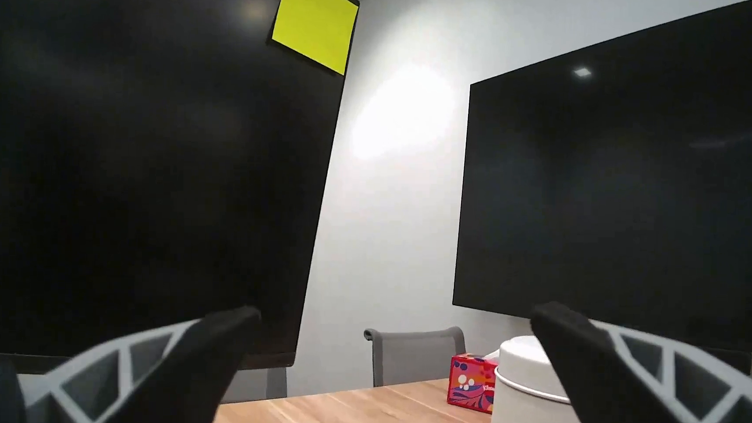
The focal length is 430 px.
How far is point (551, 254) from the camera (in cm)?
141.0
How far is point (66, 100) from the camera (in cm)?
25.6
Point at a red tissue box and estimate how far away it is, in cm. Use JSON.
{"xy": [473, 375], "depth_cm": 104.6}
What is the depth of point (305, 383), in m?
2.75
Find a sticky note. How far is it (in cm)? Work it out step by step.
Pixel: (313, 25)
Edges: (280, 2), (351, 37)
Span in pixels = √((351 - 280)² + (37 - 2)²) = 79 px
Real span ≈ 7.3 cm
Depth = focal length × real span / span in pixels = 430 × 7.3 / 79 = 39.7 cm
